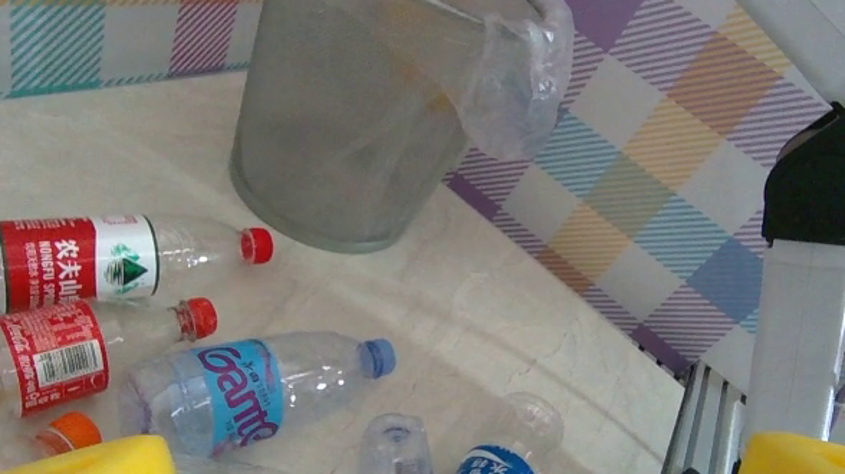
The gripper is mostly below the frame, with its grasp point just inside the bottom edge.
For the next grasp on the blue-labelled bottle @ x=245, y=387, shift left or shift right?
=> left
what depth is the blue-labelled bottle @ x=245, y=387 at
In centimetres, please. Leave out the unit.
=> 35.6
